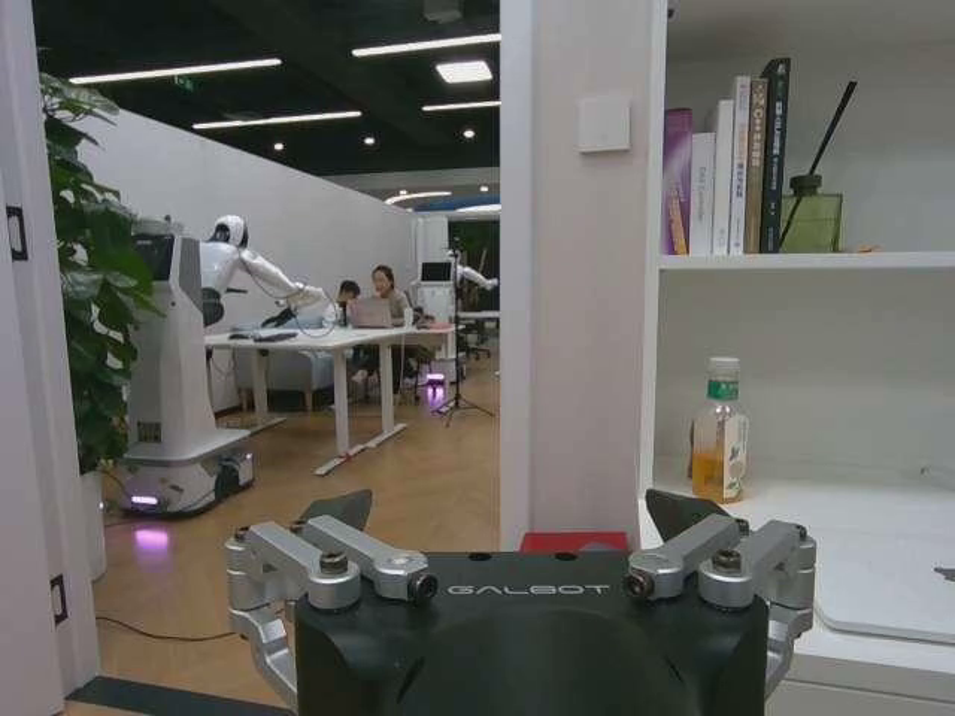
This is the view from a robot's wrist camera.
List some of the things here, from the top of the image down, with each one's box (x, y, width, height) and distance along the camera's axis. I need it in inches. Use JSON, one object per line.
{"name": "black book", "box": [760, 58, 31, 196], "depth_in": 30.5}
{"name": "green potted plant", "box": [40, 75, 117, 504], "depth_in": 81.3}
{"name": "white book", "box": [728, 76, 23, 179], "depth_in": 31.0}
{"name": "brown book", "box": [745, 79, 23, 175], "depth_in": 30.9}
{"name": "white light switch", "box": [577, 95, 53, 59], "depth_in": 40.1}
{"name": "white book", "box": [707, 100, 27, 155], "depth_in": 31.5}
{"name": "purple book", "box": [661, 109, 31, 146], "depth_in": 32.3}
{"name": "white book", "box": [689, 133, 27, 122], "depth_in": 32.1}
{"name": "green glass diffuser bottle", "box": [782, 175, 61, 79], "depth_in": 33.2}
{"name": "white humanoid robot", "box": [122, 216, 206, 300], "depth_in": 102.0}
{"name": "black tripod", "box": [433, 245, 61, 182], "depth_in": 190.9}
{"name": "silver laptop", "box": [348, 298, 44, 30], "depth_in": 190.4}
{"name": "orange juice bottle", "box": [691, 357, 58, 146], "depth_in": 31.7}

